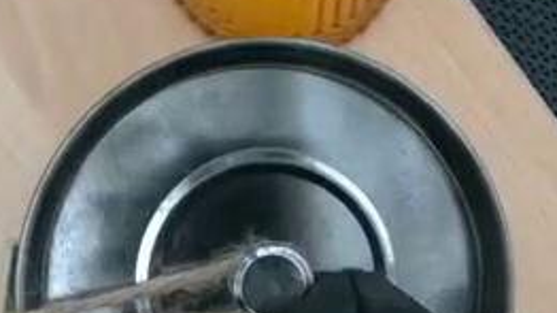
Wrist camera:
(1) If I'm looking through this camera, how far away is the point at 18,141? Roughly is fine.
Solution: 19 cm from the camera.
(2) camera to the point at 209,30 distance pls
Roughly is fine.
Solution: Roughly 20 cm.
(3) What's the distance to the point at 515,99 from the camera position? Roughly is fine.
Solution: Estimated at 20 cm.
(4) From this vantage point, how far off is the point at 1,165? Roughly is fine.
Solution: It's roughly 19 cm from the lens.
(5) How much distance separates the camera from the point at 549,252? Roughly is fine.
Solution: Around 20 cm.
